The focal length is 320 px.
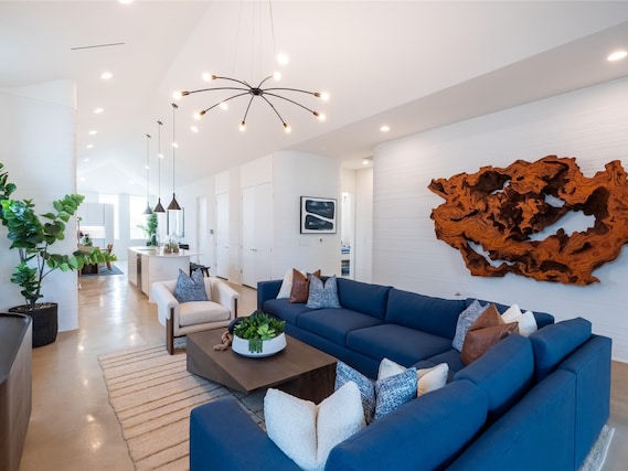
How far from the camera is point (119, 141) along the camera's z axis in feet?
30.9

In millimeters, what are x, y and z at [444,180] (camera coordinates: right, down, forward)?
(1849, -780, 4543)

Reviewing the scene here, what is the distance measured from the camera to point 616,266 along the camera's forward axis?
10.8 ft

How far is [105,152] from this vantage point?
10.2 metres

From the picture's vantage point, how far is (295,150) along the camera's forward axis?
644 centimetres

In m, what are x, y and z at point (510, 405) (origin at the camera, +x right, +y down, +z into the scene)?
(0.87, 0.75, 1.41)

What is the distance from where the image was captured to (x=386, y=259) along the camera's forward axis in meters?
5.52

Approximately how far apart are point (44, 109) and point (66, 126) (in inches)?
11.4

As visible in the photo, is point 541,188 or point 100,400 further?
point 541,188

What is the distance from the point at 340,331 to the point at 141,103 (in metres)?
6.49

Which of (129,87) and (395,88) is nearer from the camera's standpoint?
(395,88)

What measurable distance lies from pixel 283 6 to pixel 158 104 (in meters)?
4.50

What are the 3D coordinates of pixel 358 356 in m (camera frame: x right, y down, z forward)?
(0.41, 1.11, 2.94)

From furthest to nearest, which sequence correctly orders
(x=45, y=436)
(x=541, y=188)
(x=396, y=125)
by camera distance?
1. (x=396, y=125)
2. (x=541, y=188)
3. (x=45, y=436)

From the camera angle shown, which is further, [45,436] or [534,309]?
[534,309]

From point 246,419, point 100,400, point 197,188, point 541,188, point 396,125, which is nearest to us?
point 246,419

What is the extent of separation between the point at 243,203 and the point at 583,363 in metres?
7.17

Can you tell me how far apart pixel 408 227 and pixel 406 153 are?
1212 millimetres

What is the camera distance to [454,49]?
3161mm

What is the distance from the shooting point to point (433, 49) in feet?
10.7

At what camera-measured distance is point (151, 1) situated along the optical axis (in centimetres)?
345

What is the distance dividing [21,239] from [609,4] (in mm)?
6010

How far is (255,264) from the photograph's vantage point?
23.9ft
